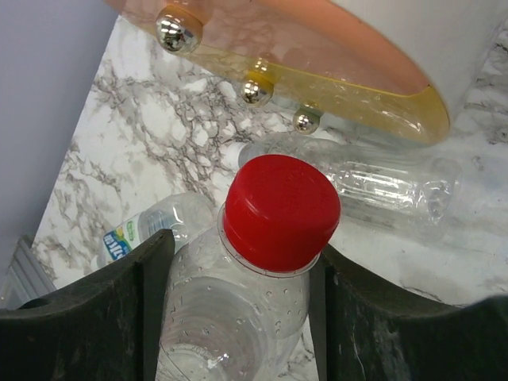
Q1. If the robot picked up the bottle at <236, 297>, which way would it have to carry it in the image to reach the red cap at <282, 202>, down or up?
A1. up

Q2. Is the red cap at <282, 202> thinner than 85mm across?
A2. yes

Q3. Moving the blue label horizontally to reach the red cap at <282, 202>: right or left?
A3. right

Q4. is the bottle left or right of the blue label in this picture?
A4. right

Q5. Which way, closer to the camera or farther from it, must the red cap at <282, 202> be carried to arrive at the blue label?
A5. farther

